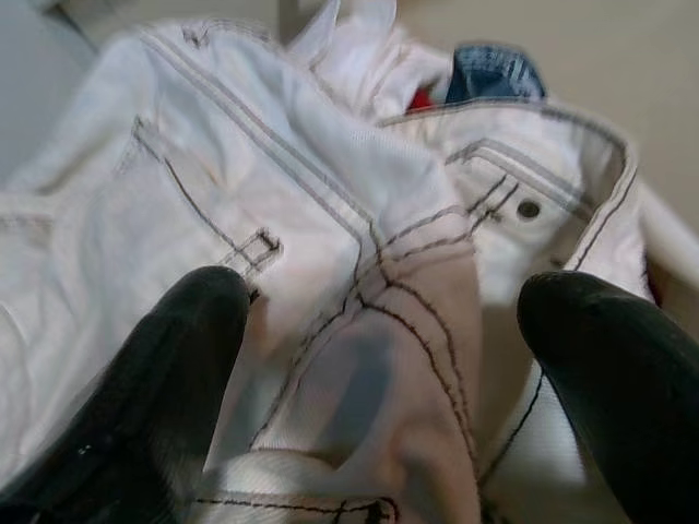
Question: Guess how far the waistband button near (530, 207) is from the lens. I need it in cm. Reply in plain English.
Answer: The waistband button near (530, 207) has a depth from the camera of 12.7 cm.

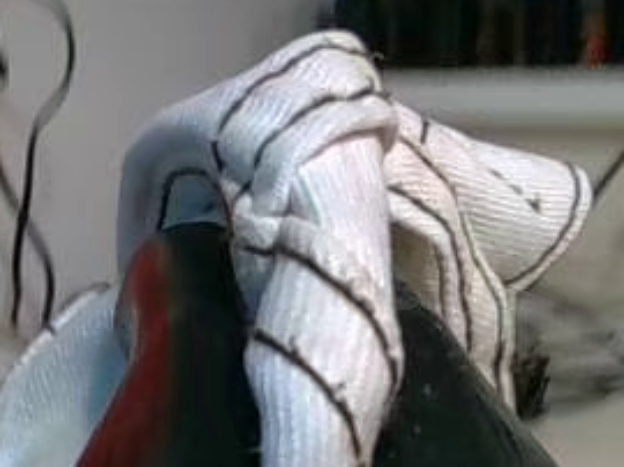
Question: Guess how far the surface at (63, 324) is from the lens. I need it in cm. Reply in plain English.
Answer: The surface at (63, 324) has a depth from the camera of 10.9 cm.

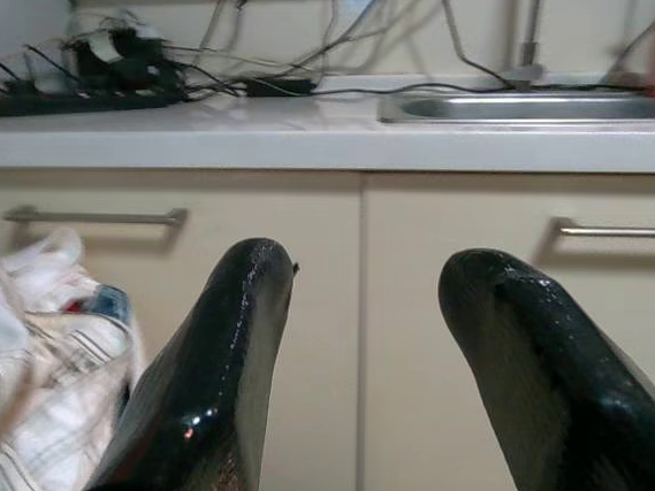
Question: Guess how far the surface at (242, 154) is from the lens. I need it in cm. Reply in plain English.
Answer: The surface at (242, 154) has a depth from the camera of 43.0 cm.

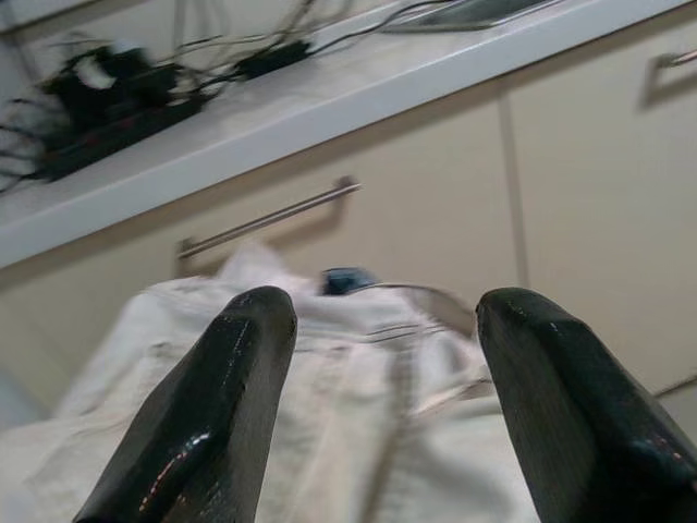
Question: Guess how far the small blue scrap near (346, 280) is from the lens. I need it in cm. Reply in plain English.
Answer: The small blue scrap near (346, 280) has a depth from the camera of 39.2 cm.

